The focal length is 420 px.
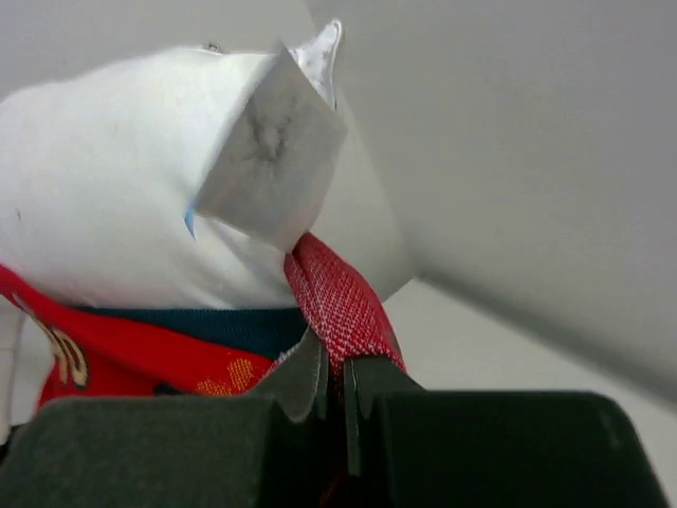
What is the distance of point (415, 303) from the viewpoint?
1.01 m

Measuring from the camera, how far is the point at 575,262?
68.6cm

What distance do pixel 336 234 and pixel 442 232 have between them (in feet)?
0.83

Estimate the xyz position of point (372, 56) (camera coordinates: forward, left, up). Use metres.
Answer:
(0.759, -0.054, 0.367)

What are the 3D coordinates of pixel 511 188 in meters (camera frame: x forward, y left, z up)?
(0.698, -0.282, 0.114)

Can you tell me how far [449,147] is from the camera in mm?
754

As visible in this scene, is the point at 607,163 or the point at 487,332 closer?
the point at 607,163

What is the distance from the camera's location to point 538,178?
0.63 meters

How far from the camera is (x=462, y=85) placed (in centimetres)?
63.5

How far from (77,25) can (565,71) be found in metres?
0.70

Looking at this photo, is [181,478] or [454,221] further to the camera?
[454,221]

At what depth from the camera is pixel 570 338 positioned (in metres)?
0.77

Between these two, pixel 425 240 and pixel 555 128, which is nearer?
pixel 555 128

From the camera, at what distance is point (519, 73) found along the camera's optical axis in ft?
1.79

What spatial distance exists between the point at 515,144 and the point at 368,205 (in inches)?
18.05

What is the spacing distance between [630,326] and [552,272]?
14.6 cm

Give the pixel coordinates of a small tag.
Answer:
(270, 159)

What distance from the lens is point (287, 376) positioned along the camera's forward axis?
0.288ft
